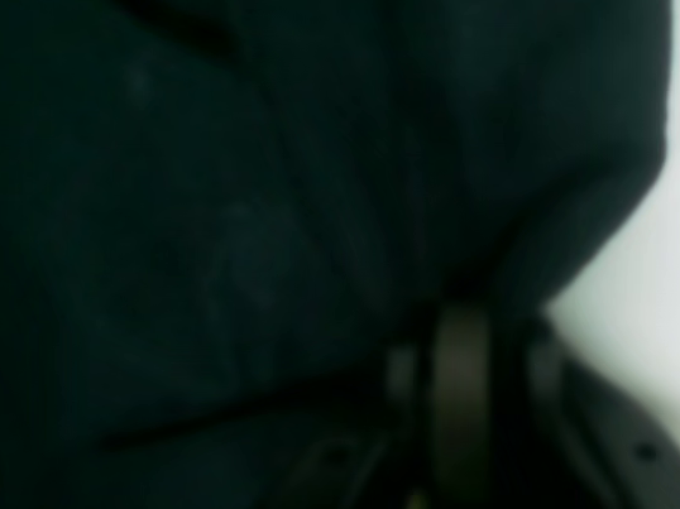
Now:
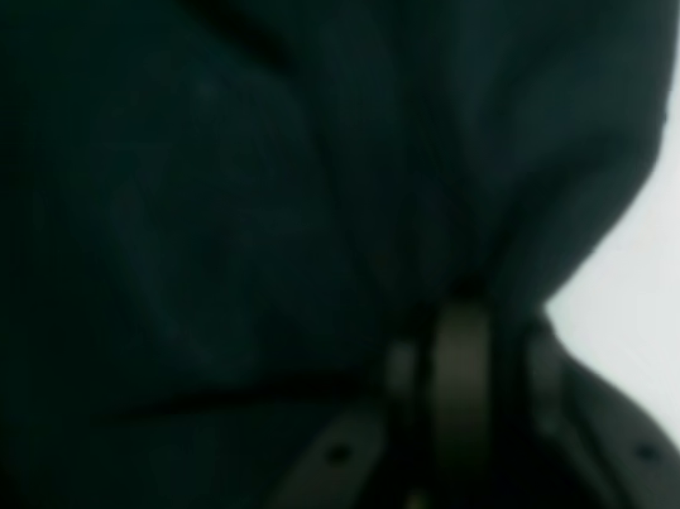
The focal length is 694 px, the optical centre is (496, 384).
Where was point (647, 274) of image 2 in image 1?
[672, 290]
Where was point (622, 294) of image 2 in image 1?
[643, 314]
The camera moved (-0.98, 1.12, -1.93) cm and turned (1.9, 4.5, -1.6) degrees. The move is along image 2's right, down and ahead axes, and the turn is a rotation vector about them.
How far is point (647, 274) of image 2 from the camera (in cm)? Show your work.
Same point in image 1: (672, 290)
Lens distortion: small
Corrected for the turn = (672, 290) rotated by (-1.9, -4.5, 1.6) degrees = (617, 319)
Disparity in y = 319 - 274 = 45 px
Pixels from centre = 319 - 384 = -65 px
Depth = (focal length · move down - pixels from centre · move ahead) / disparity = (694 · 1.12 - (-65) · (-1.93)) / 45 = (777.28 - 125.45) / 45 = 651.83 / 45 = 14.5 cm
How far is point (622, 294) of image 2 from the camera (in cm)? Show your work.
Same point in image 1: (643, 314)
Lens distortion: small
Corrected for the turn = (643, 314) rotated by (-1.9, -4.5, 1.6) degrees = (588, 341)
Disparity in y = 341 - 294 = 47 px
Pixels from centre = 341 - 384 = -43 px
Depth = (focal length · move down - pixels from centre · move ahead) / disparity = (694 · 1.12 - (-43) · (-1.93)) / 47 = (777.28 - 82.99) / 47 = 694.29 / 47 = 14.8 cm
